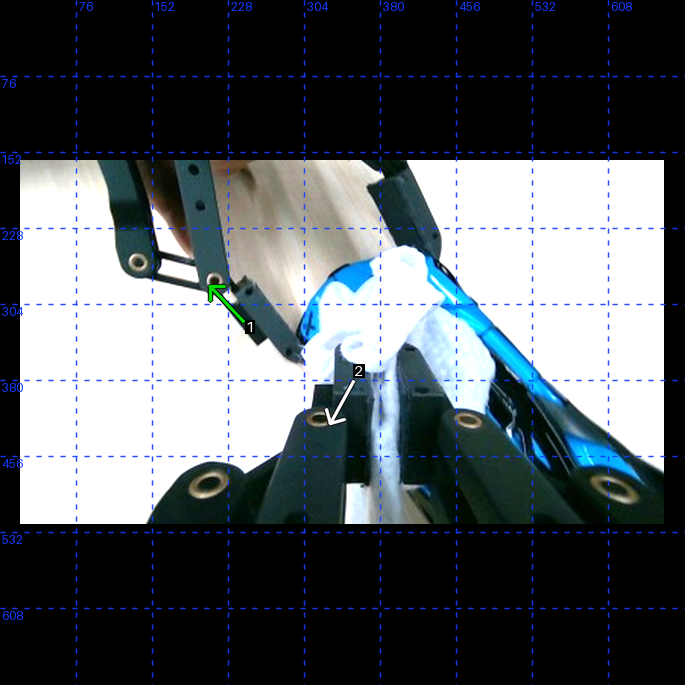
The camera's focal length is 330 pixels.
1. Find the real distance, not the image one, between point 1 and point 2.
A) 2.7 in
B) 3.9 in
A)
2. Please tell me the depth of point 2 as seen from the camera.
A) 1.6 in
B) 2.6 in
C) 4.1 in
B)
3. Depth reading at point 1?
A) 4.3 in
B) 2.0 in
A)
